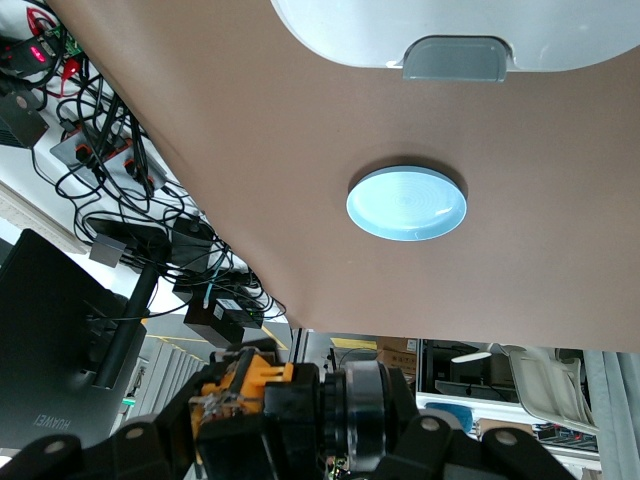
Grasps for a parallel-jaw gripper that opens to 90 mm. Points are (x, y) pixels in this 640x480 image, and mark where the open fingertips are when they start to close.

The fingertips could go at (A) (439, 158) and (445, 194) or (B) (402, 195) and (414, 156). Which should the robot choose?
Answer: B

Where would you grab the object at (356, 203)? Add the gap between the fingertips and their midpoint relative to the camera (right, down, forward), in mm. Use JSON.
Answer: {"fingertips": [[384, 196], [390, 161]], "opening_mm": 80, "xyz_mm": [97, -92, 576]}

